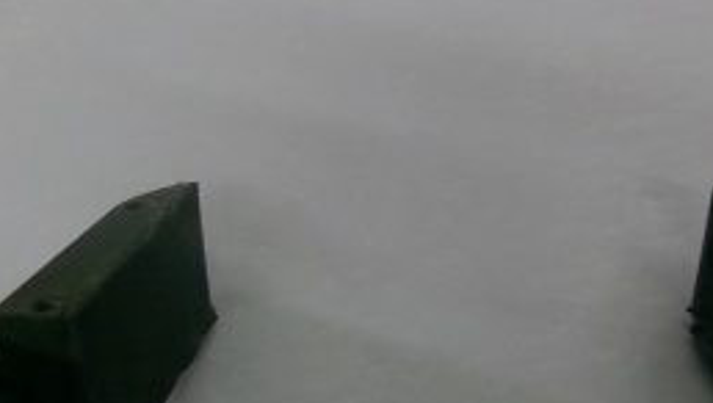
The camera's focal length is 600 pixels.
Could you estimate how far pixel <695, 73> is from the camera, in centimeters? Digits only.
12.8

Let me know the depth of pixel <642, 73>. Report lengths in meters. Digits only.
0.129

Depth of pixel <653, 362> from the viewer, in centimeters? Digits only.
10.3

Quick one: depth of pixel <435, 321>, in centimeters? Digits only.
11.2

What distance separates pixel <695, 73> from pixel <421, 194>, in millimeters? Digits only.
69

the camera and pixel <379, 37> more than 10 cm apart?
yes

